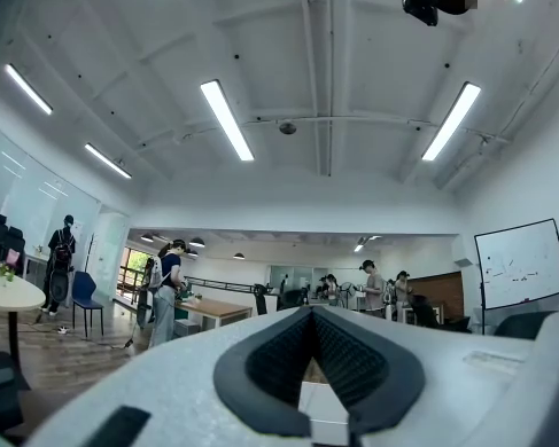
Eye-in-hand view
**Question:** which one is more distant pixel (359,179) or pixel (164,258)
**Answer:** pixel (359,179)

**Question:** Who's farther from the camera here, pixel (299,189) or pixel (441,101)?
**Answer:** pixel (299,189)

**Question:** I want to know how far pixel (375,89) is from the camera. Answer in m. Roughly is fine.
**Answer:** 1.7 metres

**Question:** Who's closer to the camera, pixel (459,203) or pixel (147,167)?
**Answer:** pixel (459,203)

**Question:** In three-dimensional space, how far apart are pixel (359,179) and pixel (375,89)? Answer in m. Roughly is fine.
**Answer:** 1.7 metres

